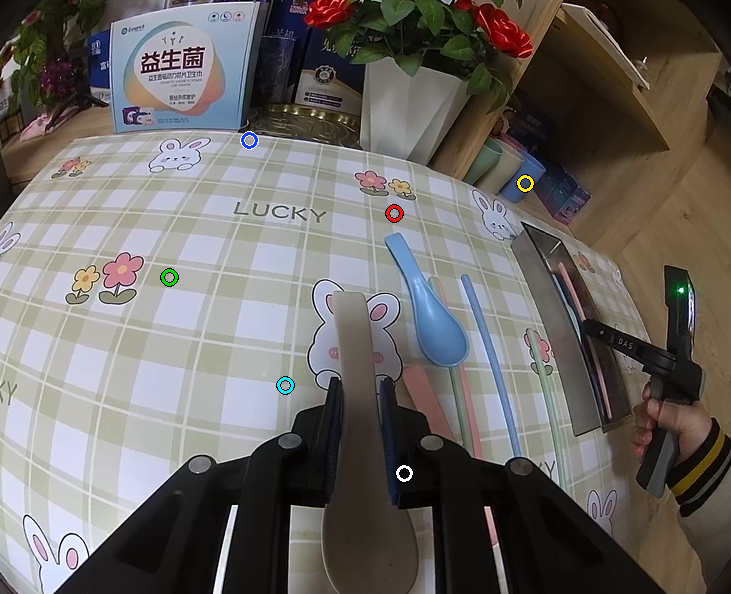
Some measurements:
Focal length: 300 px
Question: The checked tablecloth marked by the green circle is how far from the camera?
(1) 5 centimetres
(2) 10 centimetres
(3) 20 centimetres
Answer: (3)

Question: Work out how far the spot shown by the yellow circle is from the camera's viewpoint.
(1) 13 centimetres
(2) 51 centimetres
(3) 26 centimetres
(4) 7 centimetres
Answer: (2)

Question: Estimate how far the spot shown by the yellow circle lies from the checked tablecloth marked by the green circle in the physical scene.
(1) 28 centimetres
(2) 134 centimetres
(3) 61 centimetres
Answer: (3)

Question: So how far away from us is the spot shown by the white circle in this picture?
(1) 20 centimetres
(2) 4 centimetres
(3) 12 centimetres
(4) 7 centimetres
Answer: (4)

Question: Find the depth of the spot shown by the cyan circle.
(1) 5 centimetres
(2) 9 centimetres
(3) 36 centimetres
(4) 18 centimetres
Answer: (4)

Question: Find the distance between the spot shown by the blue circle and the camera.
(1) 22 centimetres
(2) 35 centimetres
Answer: (2)

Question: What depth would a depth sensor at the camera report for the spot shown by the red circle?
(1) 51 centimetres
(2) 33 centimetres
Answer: (2)

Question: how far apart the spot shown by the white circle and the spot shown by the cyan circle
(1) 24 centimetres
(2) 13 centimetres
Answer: (2)

